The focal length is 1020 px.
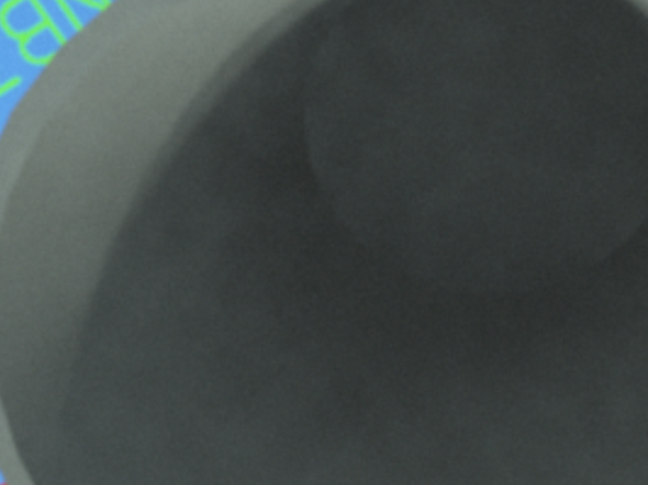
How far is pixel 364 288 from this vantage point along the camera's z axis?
0.16 meters

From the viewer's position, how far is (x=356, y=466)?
14.0 centimetres

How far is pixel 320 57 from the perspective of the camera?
157 millimetres

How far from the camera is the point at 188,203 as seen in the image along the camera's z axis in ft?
0.43

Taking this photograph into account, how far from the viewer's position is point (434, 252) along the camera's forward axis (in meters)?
0.17

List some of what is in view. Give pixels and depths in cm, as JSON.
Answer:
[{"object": "cup", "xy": [464, 322], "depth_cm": 16.4}]

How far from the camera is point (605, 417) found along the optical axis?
0.455 feet

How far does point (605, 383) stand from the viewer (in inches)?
5.63

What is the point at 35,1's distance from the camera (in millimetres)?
167
